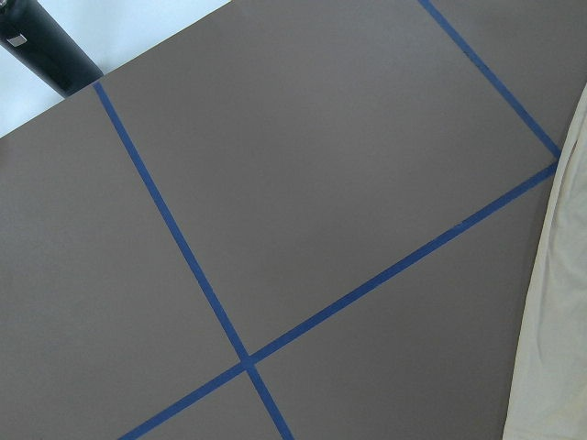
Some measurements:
### Can you tell how far the spot at pixel [343, 93] is from the camera? (Unit: inches)
19.8

### The spot at pixel [368, 47] — depth? (Unit: inches)
20.3

### The spot at pixel [277, 210] is how far from the camera? (Unit: inches)
18.8

### depth from camera for the spot at pixel [27, 64]
(Unit: inches)
21.5

### How far does the camera sit from the spot at pixel [199, 184]? (Unit: inches)
19.5

### does the spot at pixel [49, 259] sit further than 12 inches away from the lens
yes

